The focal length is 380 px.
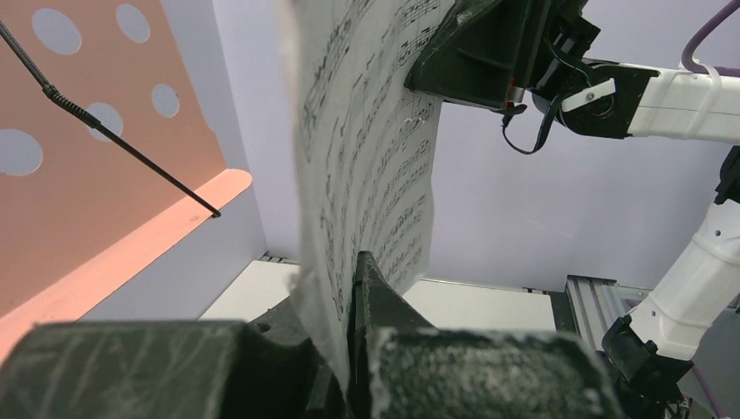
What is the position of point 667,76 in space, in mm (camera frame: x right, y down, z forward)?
(242, -111, 302)

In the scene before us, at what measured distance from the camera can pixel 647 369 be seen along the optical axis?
46.3cm

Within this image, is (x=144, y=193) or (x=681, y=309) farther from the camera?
(x=681, y=309)

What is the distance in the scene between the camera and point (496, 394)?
0.03m

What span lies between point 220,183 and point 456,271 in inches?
28.13

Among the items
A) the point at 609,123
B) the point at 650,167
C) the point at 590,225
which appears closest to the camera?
the point at 609,123

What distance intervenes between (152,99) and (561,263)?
0.81m

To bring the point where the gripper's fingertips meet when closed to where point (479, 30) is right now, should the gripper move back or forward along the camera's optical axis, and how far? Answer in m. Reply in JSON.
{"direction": "forward", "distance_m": 0.052}

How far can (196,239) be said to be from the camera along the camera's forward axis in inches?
30.70

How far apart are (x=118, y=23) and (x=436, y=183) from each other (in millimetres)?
662

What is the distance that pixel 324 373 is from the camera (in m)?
0.07

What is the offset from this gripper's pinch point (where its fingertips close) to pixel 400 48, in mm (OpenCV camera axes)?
(18, -84, 3)

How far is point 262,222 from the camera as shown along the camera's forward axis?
0.99 meters

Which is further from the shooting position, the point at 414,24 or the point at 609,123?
the point at 609,123

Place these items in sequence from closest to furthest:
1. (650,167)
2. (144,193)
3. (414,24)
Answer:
(414,24)
(144,193)
(650,167)

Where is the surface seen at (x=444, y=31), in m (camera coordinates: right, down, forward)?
(0.038, -0.091, 0.187)

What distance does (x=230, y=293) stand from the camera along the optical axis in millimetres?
858

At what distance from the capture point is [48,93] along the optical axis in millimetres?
142

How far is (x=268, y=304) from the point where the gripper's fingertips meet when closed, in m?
0.72

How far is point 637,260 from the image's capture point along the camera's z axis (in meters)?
0.75

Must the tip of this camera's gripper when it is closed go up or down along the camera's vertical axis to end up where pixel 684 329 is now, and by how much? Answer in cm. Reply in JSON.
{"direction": "down", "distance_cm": 11.9}

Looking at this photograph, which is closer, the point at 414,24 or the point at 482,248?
the point at 414,24

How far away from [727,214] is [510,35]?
371mm

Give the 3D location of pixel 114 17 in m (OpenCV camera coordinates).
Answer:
(-0.138, -0.107, 0.203)

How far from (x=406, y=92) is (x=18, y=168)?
0.17 m

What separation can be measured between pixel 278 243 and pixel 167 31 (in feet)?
2.65

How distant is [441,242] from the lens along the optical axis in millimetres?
862
